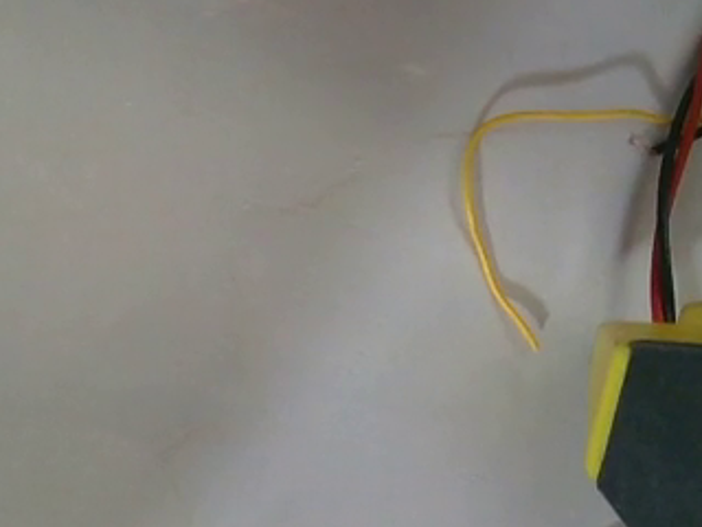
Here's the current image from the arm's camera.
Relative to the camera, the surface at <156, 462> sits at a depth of 17 cm.
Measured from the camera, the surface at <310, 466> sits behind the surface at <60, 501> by 3 cm.
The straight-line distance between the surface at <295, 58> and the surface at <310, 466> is 9 cm.
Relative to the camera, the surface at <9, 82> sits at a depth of 16 cm.
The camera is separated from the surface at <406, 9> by 21 cm.
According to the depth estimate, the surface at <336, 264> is 20 cm from the camera.
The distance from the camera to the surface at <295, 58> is 20 cm.
